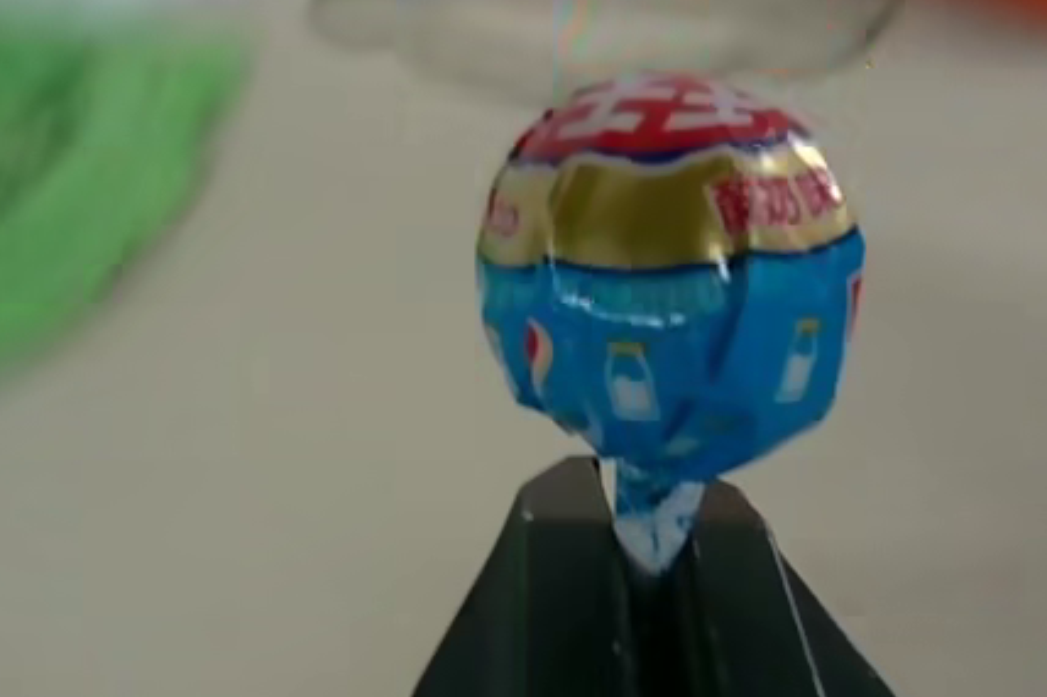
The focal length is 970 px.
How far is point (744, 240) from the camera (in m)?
0.066
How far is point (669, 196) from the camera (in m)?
0.067
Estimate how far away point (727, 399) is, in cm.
6.6
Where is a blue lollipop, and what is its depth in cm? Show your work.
Location: (671, 299)
Endpoints: (498, 359), (839, 188)
Size in pixels = √((839 − 498)² + (359 − 188)²) = 381 px
Physical size ≈ 2.8 cm
Distance = focal length × physical size ÷ size in pixels = 970 × 2.8 ÷ 381 = 7.1 cm
